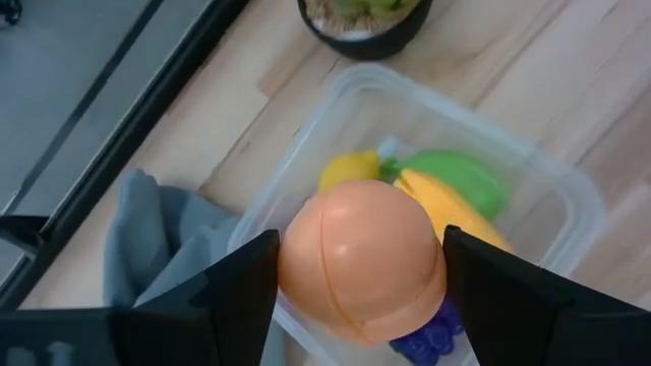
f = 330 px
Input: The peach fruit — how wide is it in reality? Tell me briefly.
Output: About 5.0 cm.
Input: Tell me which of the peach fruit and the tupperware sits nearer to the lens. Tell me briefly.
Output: It looks like the peach fruit is nearer.
